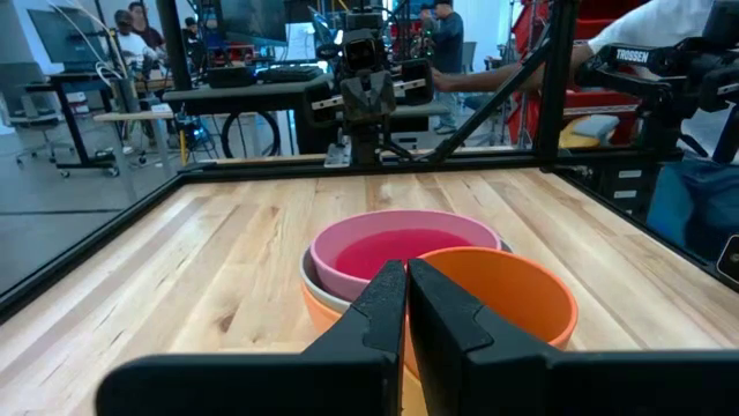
* **L/R of the cups at 507,292 w.r.t. gripper:** right
* **required vertical TCP shift to the cups at 507,292, wrist frame:** 50 mm down
